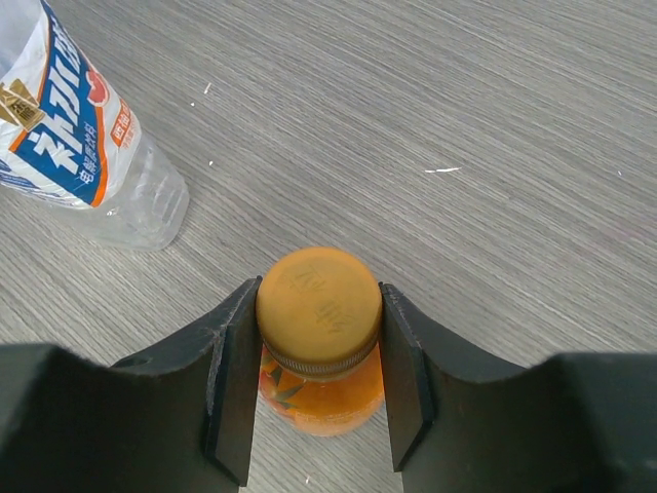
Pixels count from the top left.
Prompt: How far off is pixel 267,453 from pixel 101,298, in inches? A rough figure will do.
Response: Estimated: 6 inches.

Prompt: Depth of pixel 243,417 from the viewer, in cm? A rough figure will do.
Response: Roughly 11 centimeters from the viewpoint.

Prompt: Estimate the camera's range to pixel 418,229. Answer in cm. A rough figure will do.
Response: Roughly 25 centimeters.

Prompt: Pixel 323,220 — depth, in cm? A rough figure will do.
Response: 26 centimeters, roughly.

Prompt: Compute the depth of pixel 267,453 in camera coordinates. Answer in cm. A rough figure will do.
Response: It's about 22 centimeters away.

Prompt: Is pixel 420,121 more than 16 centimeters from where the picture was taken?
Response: yes

